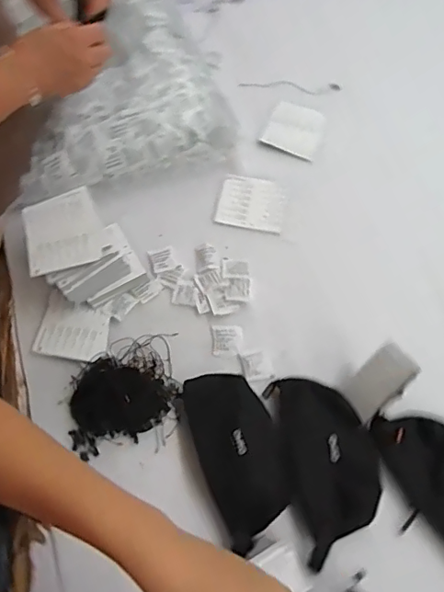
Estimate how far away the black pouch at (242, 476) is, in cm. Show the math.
Opposite edges: (192, 378), (245, 556)
Physical size ≈ 22.3 cm
Size in pixels = √((245 - 192)² + (556 - 378)²) = 186 px
Focal length ≈ 510 px
Distance = focal length · physical size / size in pixels = 510 · 22.3 / 186 = 61.1 cm
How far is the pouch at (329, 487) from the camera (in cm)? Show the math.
Opposite edges: (271, 383), (320, 570)
Physical size ≈ 22.6 cm
Size in pixels = √((320 - 271)² + (570 - 383)²) = 193 px
Distance = focal length · physical size / size in pixels = 510 · 22.6 / 193 = 59.7 cm
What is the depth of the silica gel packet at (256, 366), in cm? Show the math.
Opposite edges: (252, 351), (260, 380)
Physical size ≈ 4.0 cm
Size in pixels = √((260 - 252)² + (380 - 351)²) = 30 px
Distance = focal length · physical size / size in pixels = 510 · 4.0 / 30 = 68.0 cm
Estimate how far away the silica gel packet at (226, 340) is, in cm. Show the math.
Opposite edges: (211, 340), (243, 340)
Physical size ≈ 4.3 cm
Size in pixels = 243 - 211 = 32 px
Distance = focal length · physical size / size in pixels = 510 · 4.3 / 32 = 68.5 cm
